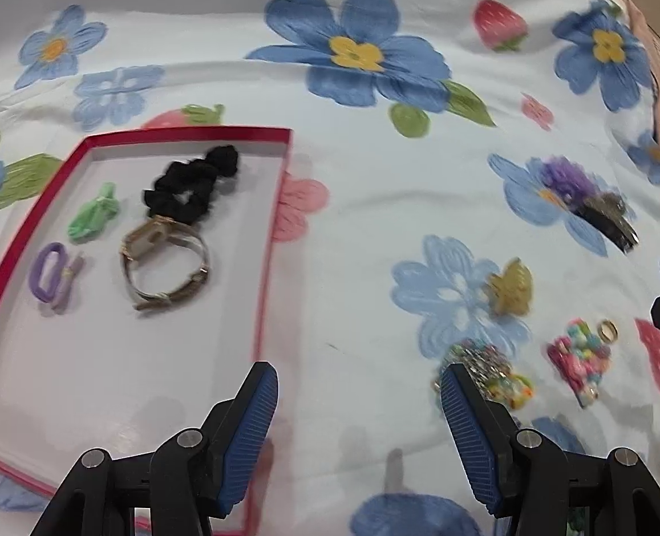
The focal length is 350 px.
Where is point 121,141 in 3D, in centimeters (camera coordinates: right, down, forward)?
(-20.0, -12.1, 27.8)

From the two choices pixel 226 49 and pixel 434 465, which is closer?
pixel 434 465

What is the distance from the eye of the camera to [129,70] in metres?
0.31

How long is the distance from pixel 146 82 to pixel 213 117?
115 millimetres

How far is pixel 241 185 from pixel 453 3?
481 millimetres

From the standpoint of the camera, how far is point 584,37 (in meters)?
0.44

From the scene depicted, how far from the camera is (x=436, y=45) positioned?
0.46m

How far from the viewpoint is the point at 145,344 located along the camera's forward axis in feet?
0.61

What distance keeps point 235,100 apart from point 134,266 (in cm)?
20.6

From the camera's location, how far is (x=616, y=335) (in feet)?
0.78

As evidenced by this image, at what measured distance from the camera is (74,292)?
0.656ft

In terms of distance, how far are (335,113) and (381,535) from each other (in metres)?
0.35

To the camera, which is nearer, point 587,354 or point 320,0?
point 587,354

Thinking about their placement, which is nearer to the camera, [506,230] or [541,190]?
[506,230]

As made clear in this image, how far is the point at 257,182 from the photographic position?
0.27 metres

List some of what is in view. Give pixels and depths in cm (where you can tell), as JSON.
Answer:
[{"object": "red-rimmed tray", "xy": [260, 269]}, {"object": "gold clip", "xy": [512, 284], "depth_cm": 22.6}, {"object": "black scrunchie", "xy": [193, 183], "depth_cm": 24.4}, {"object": "watch", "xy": [165, 264], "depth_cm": 22.1}, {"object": "purple hair tie", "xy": [51, 277]}, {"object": "green clip", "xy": [92, 214], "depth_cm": 22.4}]

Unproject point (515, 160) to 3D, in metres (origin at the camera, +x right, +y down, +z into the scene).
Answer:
(0.224, -0.135, 0.375)

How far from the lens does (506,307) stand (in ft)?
0.76
